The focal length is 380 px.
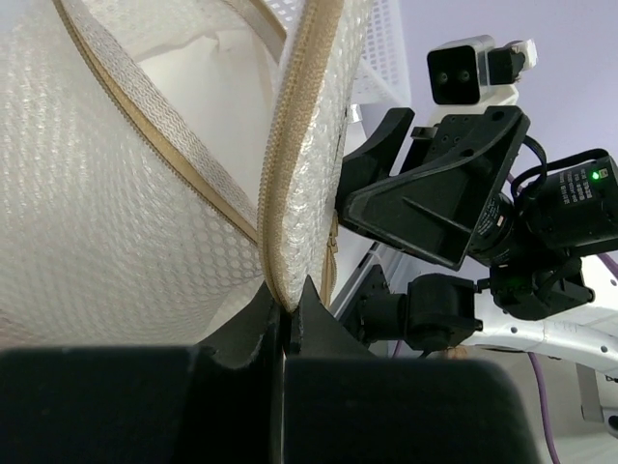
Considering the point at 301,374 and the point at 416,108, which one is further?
the point at 416,108

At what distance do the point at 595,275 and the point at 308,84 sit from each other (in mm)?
378

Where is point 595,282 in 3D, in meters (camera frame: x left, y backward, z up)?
(-0.263, -0.341, -0.044)

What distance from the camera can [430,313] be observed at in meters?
0.438

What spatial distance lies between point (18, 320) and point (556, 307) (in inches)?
14.92

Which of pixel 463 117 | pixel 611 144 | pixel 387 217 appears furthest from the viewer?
pixel 611 144

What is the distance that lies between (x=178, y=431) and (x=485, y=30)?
2.238 ft

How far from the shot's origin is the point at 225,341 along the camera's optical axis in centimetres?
8.1

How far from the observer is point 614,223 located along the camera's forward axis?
0.227 meters

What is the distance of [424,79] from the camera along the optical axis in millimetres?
632

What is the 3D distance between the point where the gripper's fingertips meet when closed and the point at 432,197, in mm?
99

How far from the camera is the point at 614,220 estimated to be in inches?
8.90

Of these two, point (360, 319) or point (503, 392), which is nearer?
point (503, 392)

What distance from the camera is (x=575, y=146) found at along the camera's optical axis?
0.576 metres

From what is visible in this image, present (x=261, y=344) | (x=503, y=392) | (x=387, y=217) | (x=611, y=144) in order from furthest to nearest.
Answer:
(x=611, y=144), (x=387, y=217), (x=261, y=344), (x=503, y=392)

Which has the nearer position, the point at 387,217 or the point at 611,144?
the point at 387,217

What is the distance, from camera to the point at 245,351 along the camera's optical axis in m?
0.075

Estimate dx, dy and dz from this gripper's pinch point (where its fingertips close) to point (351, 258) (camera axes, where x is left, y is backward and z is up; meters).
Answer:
(-0.069, -0.400, -0.017)

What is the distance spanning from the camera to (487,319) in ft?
1.409

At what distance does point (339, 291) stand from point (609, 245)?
12.18 inches

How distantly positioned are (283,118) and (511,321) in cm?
43.7

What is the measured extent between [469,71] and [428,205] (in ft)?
0.393

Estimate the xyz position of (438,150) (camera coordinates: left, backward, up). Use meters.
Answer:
(-0.088, -0.252, 0.056)

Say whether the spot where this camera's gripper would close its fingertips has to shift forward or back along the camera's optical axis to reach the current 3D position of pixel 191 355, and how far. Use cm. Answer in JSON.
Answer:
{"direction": "back", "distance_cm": 11.4}

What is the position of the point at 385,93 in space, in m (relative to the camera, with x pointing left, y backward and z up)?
(-0.102, -0.492, 0.184)

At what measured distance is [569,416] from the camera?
2.421ft

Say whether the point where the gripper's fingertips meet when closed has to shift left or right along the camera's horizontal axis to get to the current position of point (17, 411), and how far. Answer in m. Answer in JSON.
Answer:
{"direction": "left", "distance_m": 0.018}
